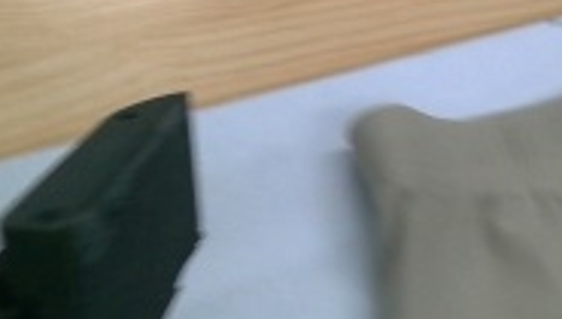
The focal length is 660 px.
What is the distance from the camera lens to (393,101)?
7.83 inches

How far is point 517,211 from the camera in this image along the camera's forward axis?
17.8cm

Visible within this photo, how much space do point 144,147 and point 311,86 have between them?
0.115 metres

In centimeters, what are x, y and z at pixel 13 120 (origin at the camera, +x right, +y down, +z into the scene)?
(-7.3, -1.1, 19.5)

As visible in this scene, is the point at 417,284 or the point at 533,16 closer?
the point at 417,284

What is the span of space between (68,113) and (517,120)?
0.443 ft

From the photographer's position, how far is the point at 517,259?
0.563 ft

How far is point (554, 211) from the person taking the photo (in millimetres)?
181

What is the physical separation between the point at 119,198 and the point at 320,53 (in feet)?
0.534

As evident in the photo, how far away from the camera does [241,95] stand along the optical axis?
214 millimetres

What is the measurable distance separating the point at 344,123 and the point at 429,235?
4.2 cm

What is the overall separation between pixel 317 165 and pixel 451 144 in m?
0.041

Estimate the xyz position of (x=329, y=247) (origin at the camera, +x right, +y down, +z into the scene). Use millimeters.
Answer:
(13, 22, 171)

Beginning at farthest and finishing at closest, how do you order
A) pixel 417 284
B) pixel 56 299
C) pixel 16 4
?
1. pixel 16 4
2. pixel 417 284
3. pixel 56 299

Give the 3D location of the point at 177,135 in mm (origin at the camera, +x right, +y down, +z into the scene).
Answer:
(-14, -3, 94)

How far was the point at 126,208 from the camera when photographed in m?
0.076

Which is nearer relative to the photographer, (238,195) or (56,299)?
(56,299)

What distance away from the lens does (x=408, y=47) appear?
23.9 centimetres

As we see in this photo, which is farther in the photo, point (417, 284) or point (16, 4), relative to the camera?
point (16, 4)

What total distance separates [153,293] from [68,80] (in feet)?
0.442

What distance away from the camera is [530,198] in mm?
182

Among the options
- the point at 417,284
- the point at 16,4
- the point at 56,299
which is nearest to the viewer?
the point at 56,299

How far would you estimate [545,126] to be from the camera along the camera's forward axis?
0.199 metres
